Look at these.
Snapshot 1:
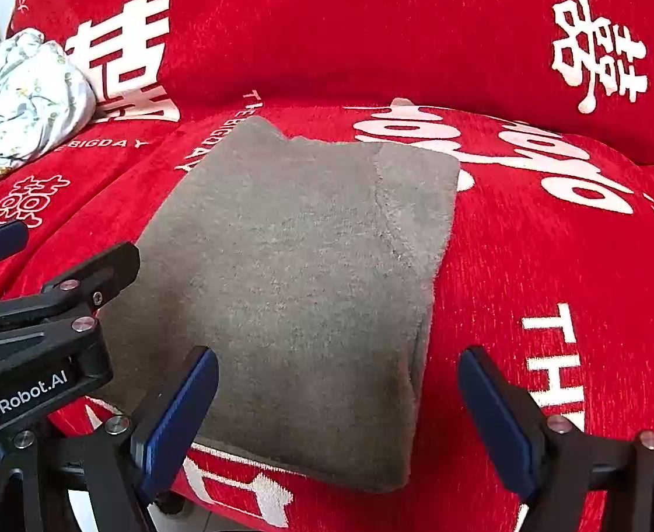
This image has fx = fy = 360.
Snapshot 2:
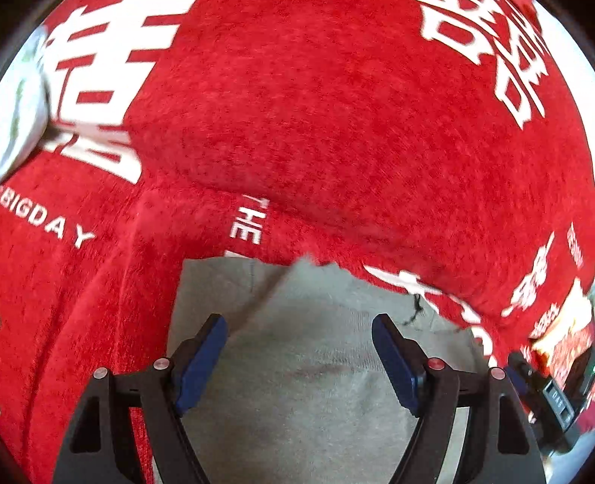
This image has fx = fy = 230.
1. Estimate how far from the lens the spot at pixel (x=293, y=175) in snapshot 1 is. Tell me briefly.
About 26cm from the camera.
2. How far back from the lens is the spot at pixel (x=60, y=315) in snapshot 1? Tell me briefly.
Estimated at 9cm.
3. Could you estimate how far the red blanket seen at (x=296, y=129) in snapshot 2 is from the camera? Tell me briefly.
About 19cm.
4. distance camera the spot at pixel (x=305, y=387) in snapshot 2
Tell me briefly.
Roughly 16cm.
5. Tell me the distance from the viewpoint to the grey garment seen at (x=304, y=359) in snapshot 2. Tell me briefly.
The depth is 18cm.
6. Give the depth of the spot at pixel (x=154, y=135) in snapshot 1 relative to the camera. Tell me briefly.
Around 58cm.
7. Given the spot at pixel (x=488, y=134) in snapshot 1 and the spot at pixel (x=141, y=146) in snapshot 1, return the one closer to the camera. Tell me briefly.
The spot at pixel (x=488, y=134) in snapshot 1, by the look of it.
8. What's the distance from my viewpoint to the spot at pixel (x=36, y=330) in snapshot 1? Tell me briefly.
I'd estimate 7cm.
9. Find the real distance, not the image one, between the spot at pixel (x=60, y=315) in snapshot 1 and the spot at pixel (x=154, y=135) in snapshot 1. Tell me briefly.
That's roughly 60cm.
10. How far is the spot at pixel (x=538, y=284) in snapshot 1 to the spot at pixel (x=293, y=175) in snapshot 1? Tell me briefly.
Just about 20cm.
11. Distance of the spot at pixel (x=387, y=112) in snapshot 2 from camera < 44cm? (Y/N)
Y
